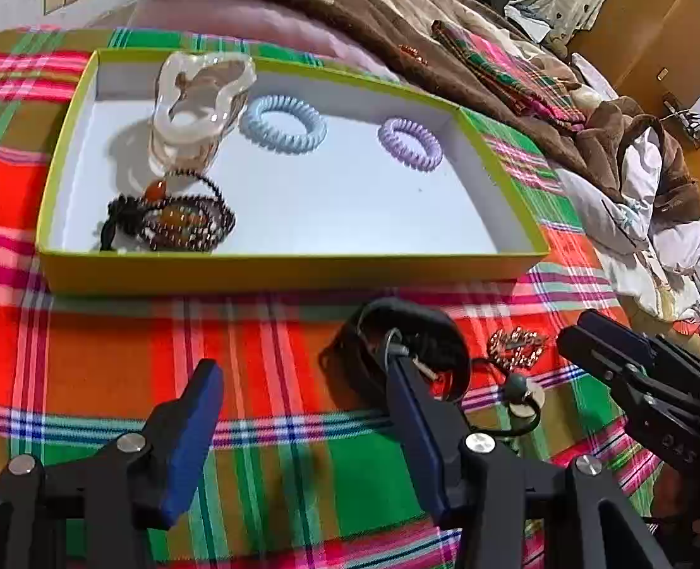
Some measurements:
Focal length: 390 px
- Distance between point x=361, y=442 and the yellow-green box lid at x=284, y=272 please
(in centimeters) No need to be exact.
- 8 centimeters
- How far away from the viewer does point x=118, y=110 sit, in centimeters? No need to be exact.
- 18 centimeters
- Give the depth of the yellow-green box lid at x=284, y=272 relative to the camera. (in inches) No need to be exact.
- 6 inches
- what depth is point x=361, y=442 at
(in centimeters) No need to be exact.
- 15 centimeters
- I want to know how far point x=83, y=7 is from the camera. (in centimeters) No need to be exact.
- 74 centimeters
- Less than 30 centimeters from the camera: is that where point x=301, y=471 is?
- yes
